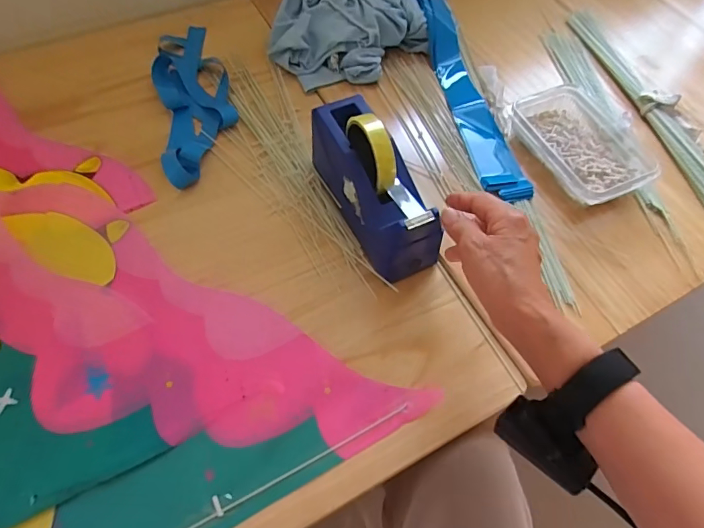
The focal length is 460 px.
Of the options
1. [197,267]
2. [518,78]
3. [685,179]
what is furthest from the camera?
[518,78]

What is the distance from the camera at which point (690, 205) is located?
578 mm

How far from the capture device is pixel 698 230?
0.561 m

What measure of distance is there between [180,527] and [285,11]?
2.224 feet

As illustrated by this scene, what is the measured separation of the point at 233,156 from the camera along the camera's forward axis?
24.07 inches

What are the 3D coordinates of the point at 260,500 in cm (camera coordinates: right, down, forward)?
(-8.0, 20.9, 41.0)

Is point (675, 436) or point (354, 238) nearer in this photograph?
point (675, 436)

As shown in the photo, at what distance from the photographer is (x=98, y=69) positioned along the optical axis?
666mm

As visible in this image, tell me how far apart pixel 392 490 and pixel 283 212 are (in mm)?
336

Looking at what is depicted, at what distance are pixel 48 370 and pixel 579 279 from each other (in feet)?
1.876

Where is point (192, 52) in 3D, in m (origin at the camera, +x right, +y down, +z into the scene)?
(-0.244, -0.325, 0.715)

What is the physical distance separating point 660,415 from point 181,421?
15.23 inches

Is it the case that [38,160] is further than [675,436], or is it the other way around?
[38,160]

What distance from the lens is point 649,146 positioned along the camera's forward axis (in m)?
0.629

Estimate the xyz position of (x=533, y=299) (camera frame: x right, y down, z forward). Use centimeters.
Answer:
(12.9, 2.5, 32.6)

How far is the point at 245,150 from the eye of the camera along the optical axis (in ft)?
2.023

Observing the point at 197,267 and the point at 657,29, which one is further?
the point at 657,29

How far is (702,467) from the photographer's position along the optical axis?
24.7 centimetres

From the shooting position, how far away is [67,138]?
0.622 meters

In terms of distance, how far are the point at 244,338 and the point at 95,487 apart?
7.03 inches

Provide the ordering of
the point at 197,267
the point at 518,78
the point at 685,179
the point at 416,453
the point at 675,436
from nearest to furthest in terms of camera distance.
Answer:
the point at 675,436 < the point at 416,453 < the point at 197,267 < the point at 685,179 < the point at 518,78

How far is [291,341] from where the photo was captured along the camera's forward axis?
0.483 meters

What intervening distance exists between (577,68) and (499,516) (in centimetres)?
65.7
